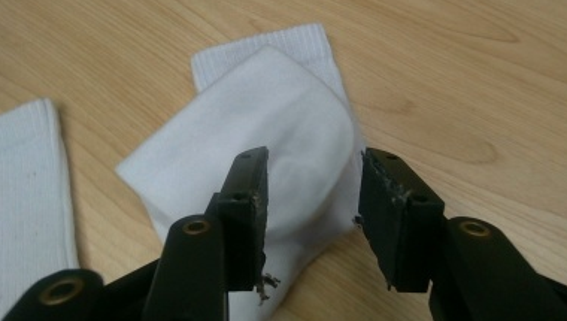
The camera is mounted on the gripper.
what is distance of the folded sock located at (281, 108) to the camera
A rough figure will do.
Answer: 11 cm
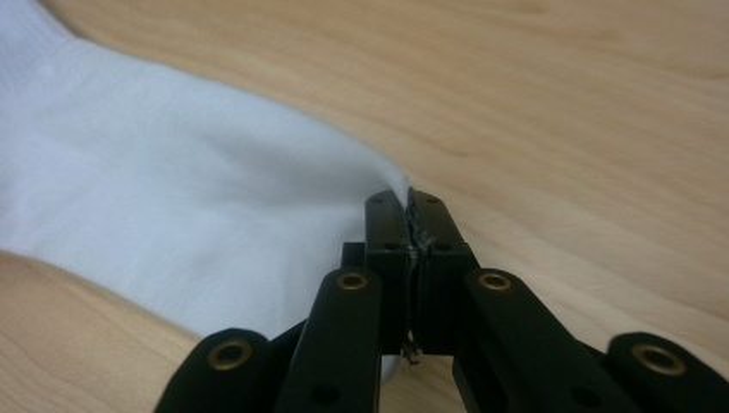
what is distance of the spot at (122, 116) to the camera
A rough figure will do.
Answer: 15 cm
